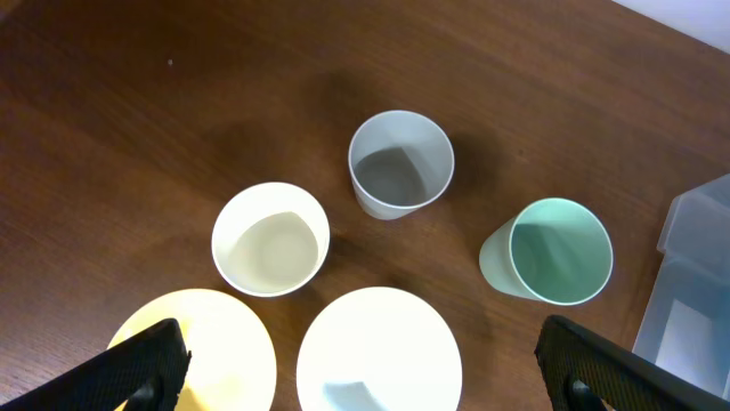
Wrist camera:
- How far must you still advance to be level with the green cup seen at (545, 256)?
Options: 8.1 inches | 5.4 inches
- 8.1 inches
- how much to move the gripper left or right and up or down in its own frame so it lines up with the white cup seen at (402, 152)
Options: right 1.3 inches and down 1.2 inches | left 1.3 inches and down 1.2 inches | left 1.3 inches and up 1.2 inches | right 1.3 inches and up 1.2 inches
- right 1.3 inches and down 1.2 inches
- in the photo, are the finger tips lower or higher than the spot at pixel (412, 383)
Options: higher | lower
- higher
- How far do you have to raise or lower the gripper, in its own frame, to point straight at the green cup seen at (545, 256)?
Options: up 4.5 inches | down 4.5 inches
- down 4.5 inches
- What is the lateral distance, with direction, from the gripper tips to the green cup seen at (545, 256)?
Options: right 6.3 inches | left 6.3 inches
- right 6.3 inches
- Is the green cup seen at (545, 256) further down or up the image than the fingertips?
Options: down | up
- up
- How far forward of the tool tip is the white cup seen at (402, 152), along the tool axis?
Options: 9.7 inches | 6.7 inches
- 9.7 inches
